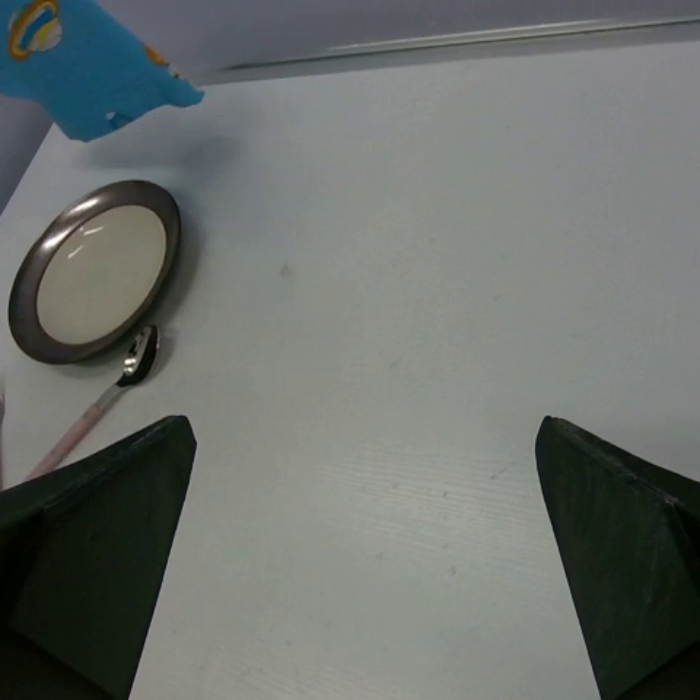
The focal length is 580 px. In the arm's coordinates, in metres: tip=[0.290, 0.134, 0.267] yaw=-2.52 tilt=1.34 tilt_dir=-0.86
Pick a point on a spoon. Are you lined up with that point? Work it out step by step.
Spoon: pixel (140, 358)
Spot straight below the gripper: (506, 553)
Offset right in the image ≈ -0.313 m
Offset up in the image ≈ 0.181 m
Image right, in the arm's axes = (cos(yaw), sin(yaw)) = (cos(-2.52), sin(-2.52)) = (-0.813, -0.582)
Image up, in the arm's axes = (-sin(yaw), cos(yaw)) = (0.582, -0.813)
Move = offset right × image right + offset up × image up = -0.313 × (-0.813, -0.582) + 0.181 × (0.582, -0.813) = (0.360, 0.035) m
Goal = tip + move = (0.290, 0.134) + (0.360, 0.035) = (0.650, 0.169) m
Length of the move = √(0.360² + 0.035²) = 0.362 m
Lined up (within 0.02 m)? 0.362 ≥ 0.02, so no
